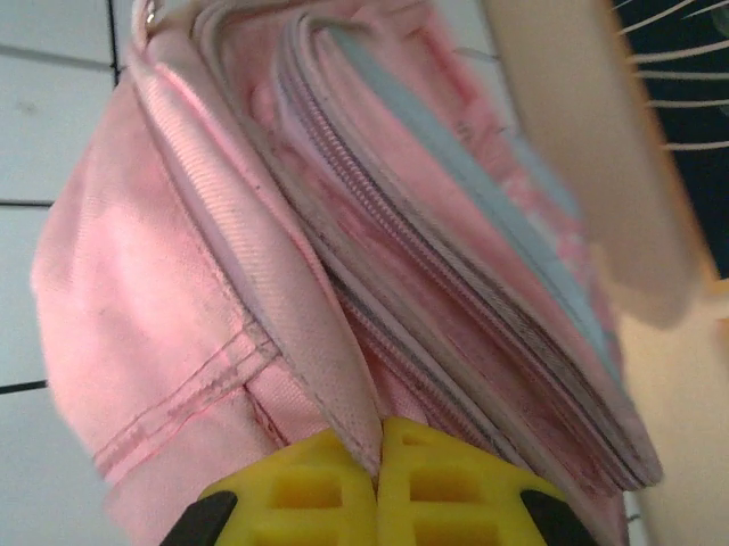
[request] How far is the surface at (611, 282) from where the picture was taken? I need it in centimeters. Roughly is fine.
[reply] 46 cm
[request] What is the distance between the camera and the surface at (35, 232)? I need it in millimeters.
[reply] 244 mm
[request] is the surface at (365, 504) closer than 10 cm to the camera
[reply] yes
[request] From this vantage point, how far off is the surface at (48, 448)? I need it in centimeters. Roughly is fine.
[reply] 22 cm
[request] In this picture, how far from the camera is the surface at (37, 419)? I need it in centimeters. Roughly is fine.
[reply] 22 cm
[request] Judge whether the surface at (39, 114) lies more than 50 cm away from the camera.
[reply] no
